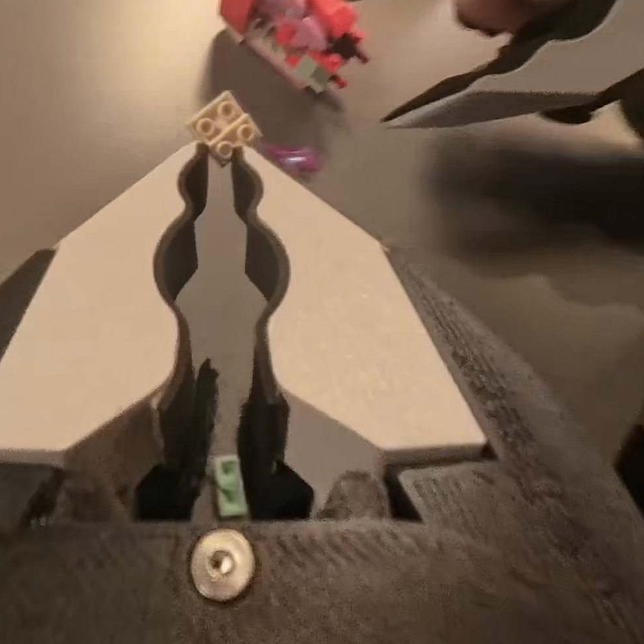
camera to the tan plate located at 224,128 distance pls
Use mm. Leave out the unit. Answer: 144
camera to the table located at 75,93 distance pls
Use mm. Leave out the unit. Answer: 193
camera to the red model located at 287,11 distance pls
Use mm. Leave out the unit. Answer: 205
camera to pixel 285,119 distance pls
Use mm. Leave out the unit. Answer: 235
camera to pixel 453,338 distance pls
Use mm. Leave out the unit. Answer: 86
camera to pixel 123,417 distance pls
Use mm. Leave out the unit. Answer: 68
